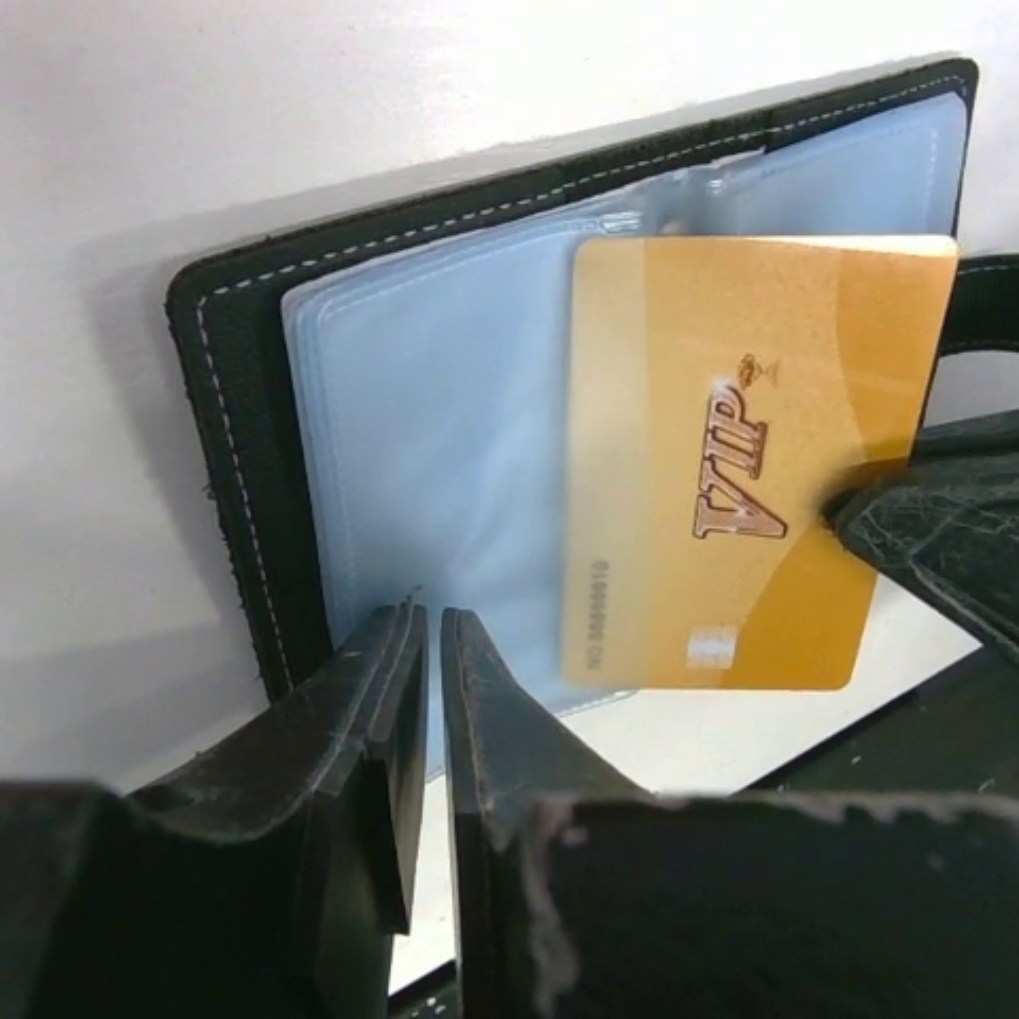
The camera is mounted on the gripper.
> Camera distance of the gold card?
[A] 138 mm
[B] 77 mm
[C] 43 mm
[A] 138 mm
> Tell me the width of the gold card in the real world.
[A] 86 mm
[B] 52 mm
[B] 52 mm
